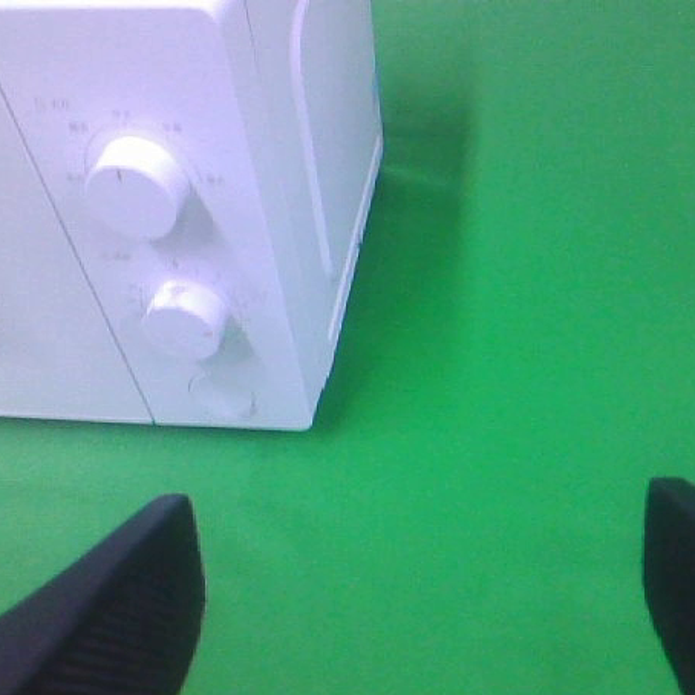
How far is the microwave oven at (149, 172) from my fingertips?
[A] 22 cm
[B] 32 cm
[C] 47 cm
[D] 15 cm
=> A
